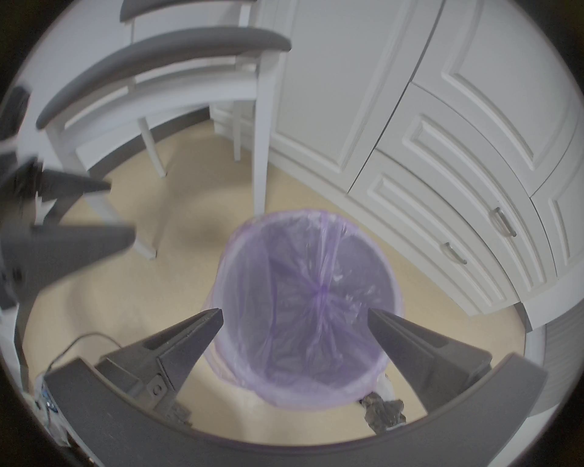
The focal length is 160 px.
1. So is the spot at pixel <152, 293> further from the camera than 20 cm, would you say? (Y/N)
Y
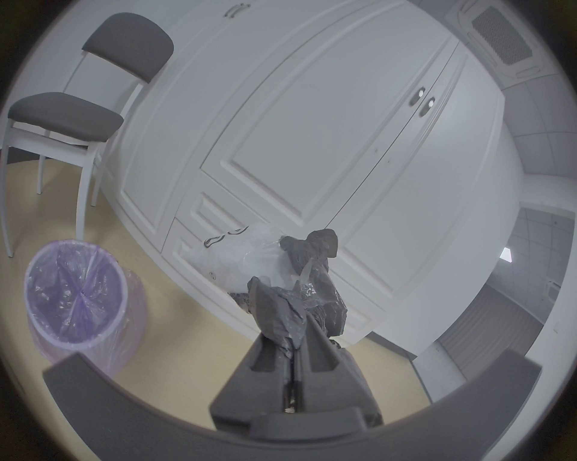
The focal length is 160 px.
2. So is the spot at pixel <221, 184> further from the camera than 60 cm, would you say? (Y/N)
N
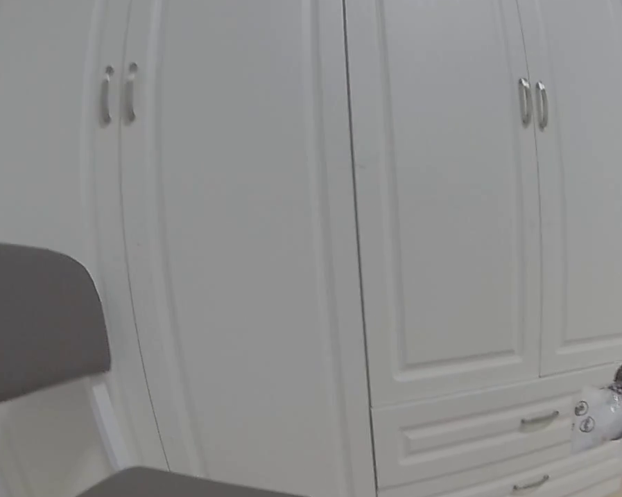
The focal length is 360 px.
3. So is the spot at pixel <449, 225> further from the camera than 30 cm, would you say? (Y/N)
Y
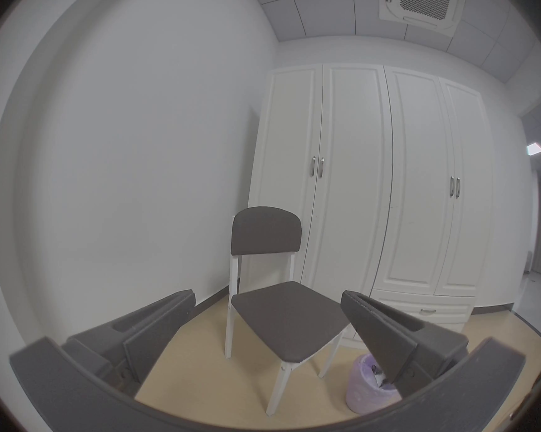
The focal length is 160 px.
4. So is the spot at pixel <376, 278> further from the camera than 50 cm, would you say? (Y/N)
Y
